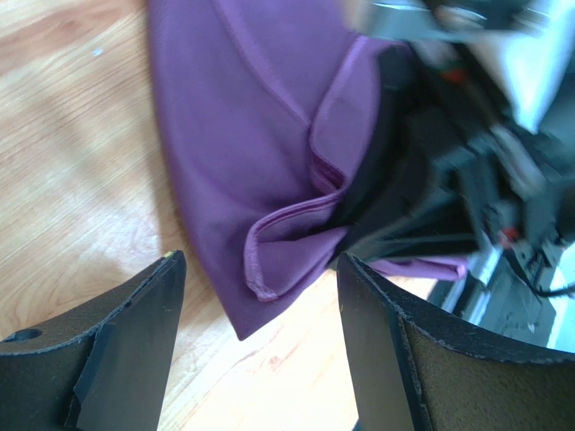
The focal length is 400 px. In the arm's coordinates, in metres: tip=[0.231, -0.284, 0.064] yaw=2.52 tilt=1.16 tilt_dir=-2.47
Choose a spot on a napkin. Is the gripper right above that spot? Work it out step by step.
Napkin: at (252, 129)
Where the gripper would land: (211, 270)
Error right in the picture: about 0.027 m
Error up in the picture: about 0.081 m
Picture right, in the arm's axes = (cos(yaw), sin(yaw)) = (cos(2.52), sin(2.52)) = (-0.813, 0.582)
Picture up, in the arm's axes = (-sin(yaw), cos(yaw)) = (-0.582, -0.813)
Move = error right * picture right + error up * picture up = 0.027 * (-0.813, 0.582) + 0.081 * (-0.582, -0.813) = (-0.069, -0.050) m
Target = tip + move = (0.231, -0.284) + (-0.069, -0.050) = (0.162, -0.334) m
Distance to move = sqrt((-0.069)^2 + (-0.050)^2) = 0.085 m
Lined up (within 0.02 m)? 0.085 >= 0.02, so no
